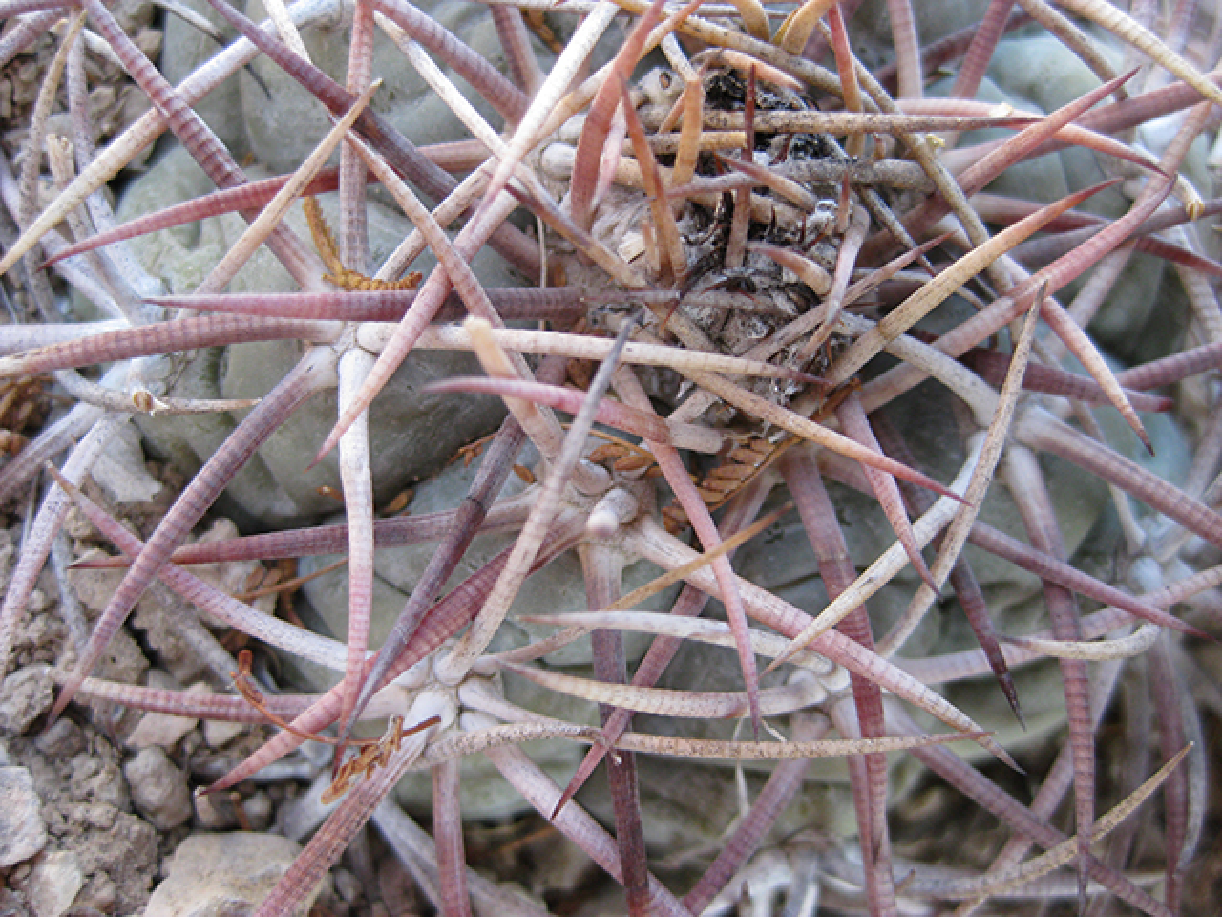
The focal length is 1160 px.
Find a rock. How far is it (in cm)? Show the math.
Location: (159, 788)
Opposite edges: (140, 753), (176, 826)
Span in pixels = √((176 − 140)² + (826 − 753)²) = 81 px
True span ≈ 1.0 cm
Depth = focal length × true span / span in pixels = 1160 × 1.0 / 81 = 14.3 cm
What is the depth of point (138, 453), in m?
0.146
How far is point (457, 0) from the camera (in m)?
0.140
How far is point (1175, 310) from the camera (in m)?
0.164
